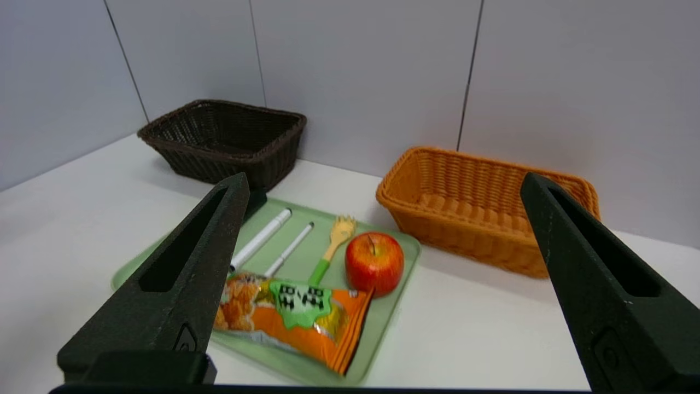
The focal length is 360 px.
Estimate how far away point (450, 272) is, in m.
0.510
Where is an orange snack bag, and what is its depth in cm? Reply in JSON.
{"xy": [299, 316], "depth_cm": 36.5}
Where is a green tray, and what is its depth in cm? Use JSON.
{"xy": [295, 365], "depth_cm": 38.8}
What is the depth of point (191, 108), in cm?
77.0
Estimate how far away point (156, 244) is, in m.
0.551
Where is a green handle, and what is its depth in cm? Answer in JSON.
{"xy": [321, 267], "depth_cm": 51.0}
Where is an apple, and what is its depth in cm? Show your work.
Location: (373, 252)
Opposite edges: (374, 232), (374, 297)
Size in pixels = 297 − 232 = 65 px
True size ≈ 8.2 cm
Distance from the camera = focal length × true size ÷ size in pixels = 360 × 8.2 ÷ 65 = 45.4 cm
